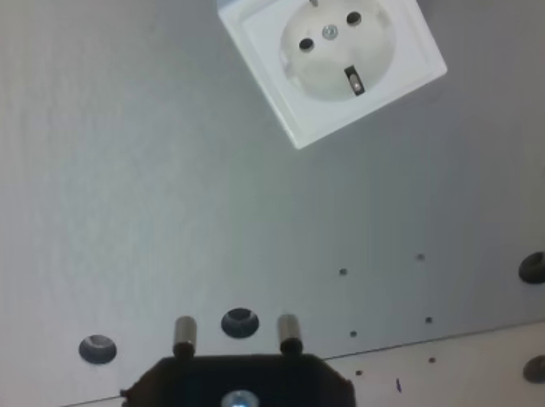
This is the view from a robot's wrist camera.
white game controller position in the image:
Not found.
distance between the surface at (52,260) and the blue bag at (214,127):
Not in the image.
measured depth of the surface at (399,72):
12.2 inches.
